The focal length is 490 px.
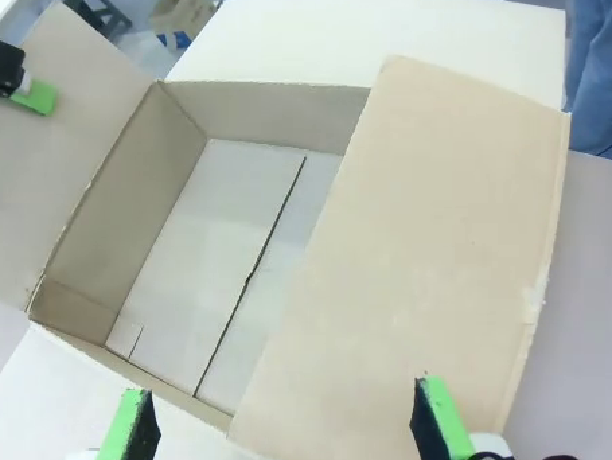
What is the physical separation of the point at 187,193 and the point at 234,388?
206 millimetres

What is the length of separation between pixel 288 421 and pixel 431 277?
0.096 meters

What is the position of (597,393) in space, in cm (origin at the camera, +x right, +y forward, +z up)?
(20.4, 28.2, -10.8)

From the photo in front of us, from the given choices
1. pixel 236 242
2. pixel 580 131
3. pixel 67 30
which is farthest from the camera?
pixel 580 131

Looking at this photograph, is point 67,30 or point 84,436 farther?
point 67,30

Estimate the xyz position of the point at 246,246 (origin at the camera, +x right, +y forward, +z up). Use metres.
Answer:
(-0.052, 0.425, -0.015)

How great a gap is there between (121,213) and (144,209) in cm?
2.6

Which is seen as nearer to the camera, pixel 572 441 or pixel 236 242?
pixel 572 441

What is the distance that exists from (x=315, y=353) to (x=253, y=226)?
223 millimetres

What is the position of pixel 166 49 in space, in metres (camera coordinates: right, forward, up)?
(-0.638, 2.115, 0.855)

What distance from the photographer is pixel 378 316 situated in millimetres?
228

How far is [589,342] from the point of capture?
29.9cm

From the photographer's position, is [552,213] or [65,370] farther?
[65,370]

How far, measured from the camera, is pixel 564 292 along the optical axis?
1.054 ft

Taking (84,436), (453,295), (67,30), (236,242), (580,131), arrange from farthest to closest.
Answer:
(580,131)
(236,242)
(67,30)
(84,436)
(453,295)

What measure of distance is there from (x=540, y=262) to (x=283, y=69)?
9.76 inches

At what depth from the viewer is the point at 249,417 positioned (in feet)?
0.704

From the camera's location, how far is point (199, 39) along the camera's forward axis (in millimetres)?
445

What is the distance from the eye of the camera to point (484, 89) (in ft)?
0.881

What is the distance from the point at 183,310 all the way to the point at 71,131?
0.184 m

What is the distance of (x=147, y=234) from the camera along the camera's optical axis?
454 mm

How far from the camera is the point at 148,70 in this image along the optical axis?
2090mm

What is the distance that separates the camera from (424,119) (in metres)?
0.263
